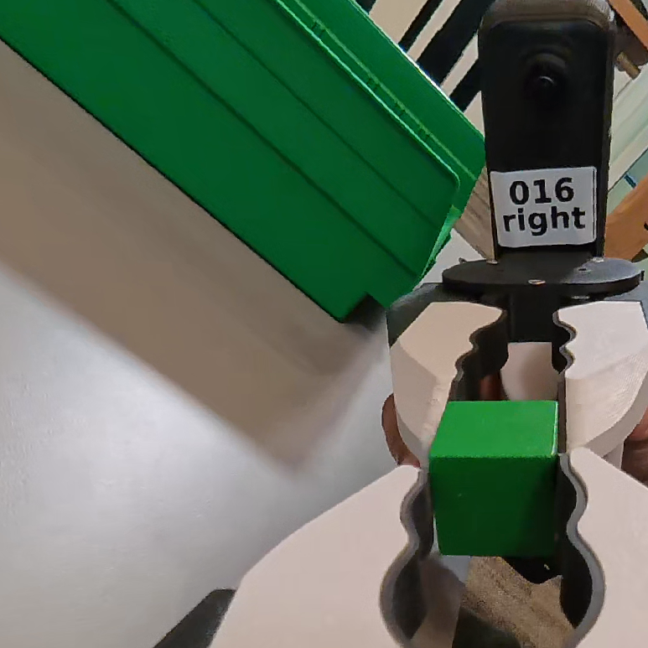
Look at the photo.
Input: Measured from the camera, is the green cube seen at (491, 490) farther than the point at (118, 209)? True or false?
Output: False
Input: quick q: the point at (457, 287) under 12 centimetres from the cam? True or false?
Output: False
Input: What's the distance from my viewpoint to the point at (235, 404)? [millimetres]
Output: 285 millimetres
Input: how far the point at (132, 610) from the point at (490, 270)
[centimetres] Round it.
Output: 17 centimetres
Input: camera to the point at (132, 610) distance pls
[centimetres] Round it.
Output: 18 centimetres
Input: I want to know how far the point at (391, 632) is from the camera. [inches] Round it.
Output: 3 inches
